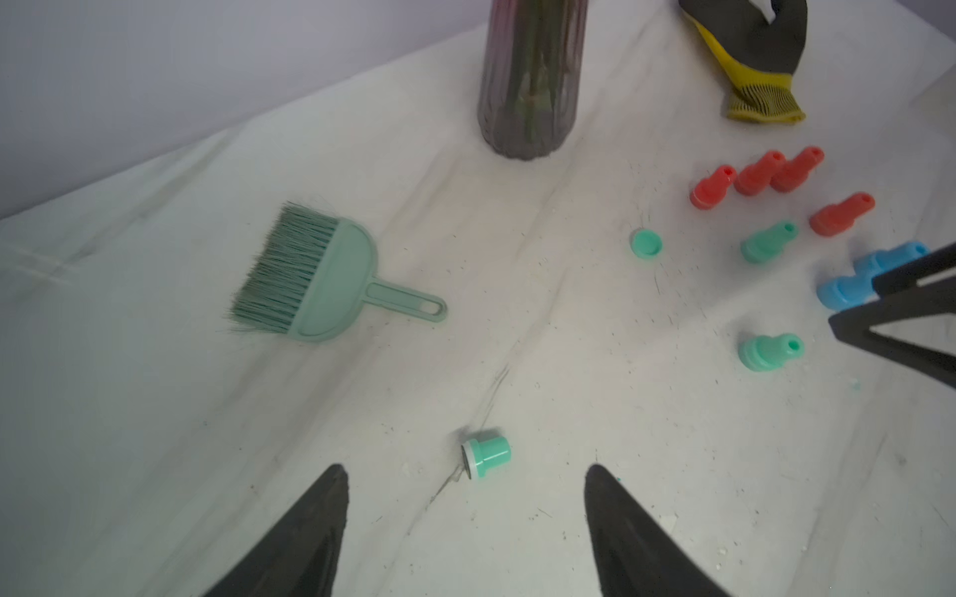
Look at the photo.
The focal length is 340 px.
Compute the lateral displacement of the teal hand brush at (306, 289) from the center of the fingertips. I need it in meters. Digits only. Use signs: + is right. -0.154
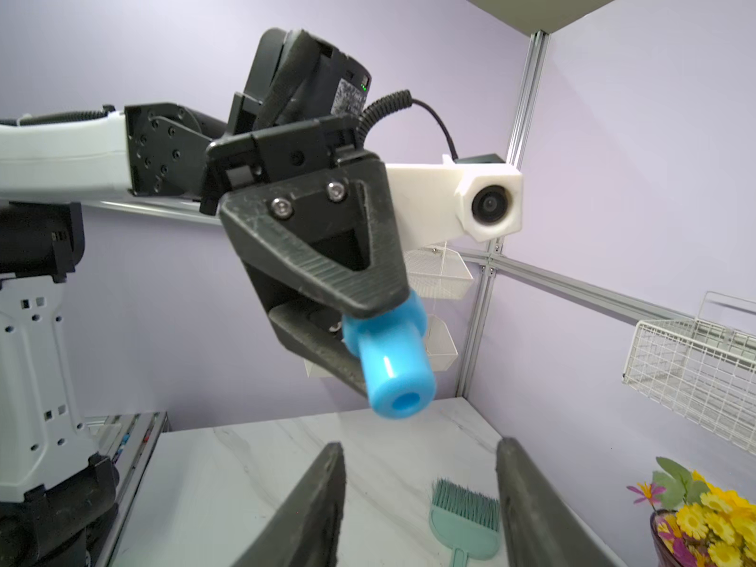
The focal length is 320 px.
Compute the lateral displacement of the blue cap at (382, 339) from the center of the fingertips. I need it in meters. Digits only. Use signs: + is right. -0.010
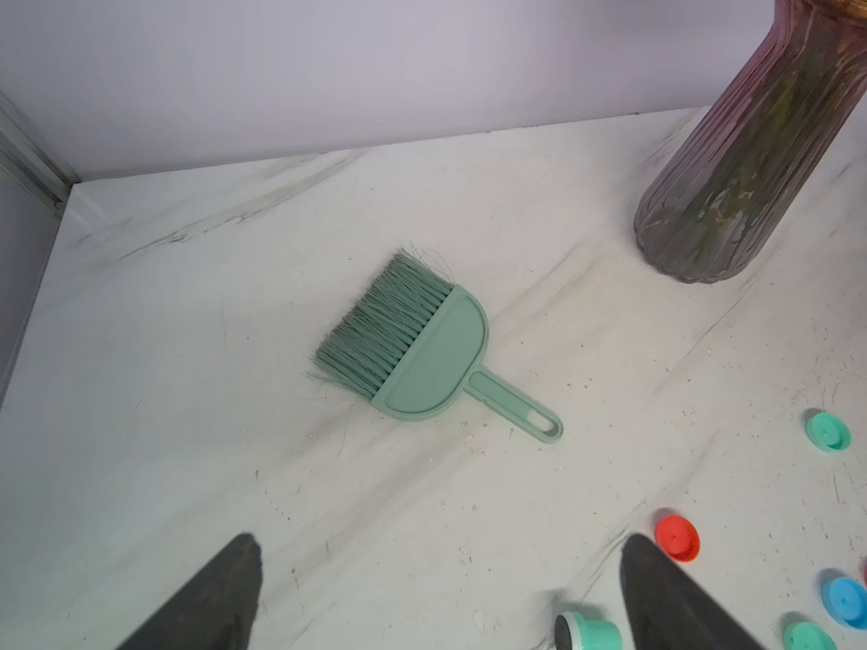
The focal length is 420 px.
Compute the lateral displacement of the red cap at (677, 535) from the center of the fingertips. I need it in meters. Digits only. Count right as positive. 0.156
